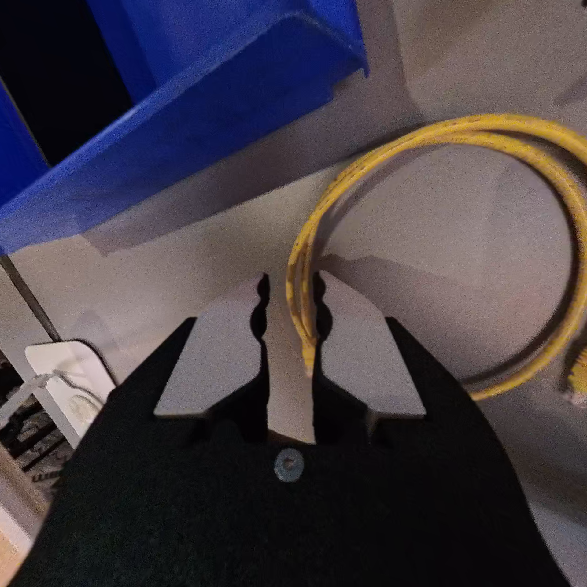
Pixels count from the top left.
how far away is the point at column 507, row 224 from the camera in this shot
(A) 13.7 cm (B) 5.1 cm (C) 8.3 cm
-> (A)
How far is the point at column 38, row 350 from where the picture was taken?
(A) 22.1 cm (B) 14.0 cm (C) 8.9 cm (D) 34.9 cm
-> (D)
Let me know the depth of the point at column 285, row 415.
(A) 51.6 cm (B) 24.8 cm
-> (B)
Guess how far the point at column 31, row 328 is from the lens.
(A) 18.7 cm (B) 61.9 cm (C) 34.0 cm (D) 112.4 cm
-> (C)
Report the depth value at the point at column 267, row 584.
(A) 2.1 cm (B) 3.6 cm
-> (B)
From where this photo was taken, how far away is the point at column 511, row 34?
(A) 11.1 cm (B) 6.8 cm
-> (A)
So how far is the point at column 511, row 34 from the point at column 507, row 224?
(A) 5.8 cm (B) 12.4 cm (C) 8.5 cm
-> (C)
